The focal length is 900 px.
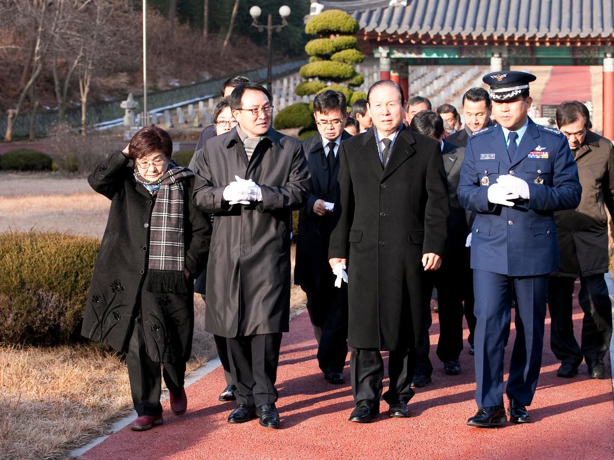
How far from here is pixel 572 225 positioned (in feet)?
19.9

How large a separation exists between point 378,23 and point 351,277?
47.5 ft

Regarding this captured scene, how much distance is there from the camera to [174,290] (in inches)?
195

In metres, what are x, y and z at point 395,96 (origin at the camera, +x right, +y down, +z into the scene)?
(0.49, -0.75, 5.07)

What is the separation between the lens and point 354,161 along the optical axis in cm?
518

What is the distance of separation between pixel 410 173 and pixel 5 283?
303 centimetres

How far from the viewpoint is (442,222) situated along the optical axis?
500 centimetres

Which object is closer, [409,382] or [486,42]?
[409,382]

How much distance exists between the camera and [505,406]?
531cm

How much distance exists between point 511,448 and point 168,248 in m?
2.09

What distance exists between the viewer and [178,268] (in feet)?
16.3

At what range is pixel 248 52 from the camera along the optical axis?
217 feet

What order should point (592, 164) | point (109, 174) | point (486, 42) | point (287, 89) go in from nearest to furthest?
point (109, 174) → point (592, 164) → point (486, 42) → point (287, 89)

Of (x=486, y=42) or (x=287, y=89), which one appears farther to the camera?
(x=287, y=89)

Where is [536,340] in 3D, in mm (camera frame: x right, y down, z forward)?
(1258, 604, 4937)

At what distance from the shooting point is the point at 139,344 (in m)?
4.94

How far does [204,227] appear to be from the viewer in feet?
16.9

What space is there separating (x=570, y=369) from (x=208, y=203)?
2.80 meters

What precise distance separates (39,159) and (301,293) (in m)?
21.3

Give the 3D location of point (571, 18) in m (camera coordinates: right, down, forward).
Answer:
(5.71, -4.59, 19.47)

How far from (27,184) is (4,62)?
21.1 m

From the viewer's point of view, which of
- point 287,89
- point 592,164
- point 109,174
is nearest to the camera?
point 109,174

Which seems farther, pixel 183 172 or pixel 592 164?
pixel 592 164
